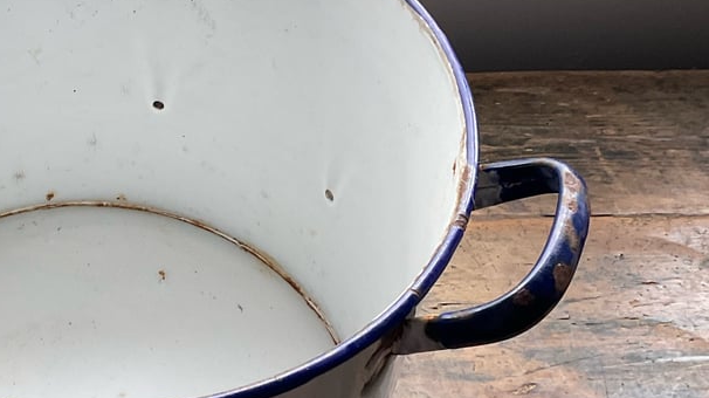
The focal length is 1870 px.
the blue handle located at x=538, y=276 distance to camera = 720 millimetres
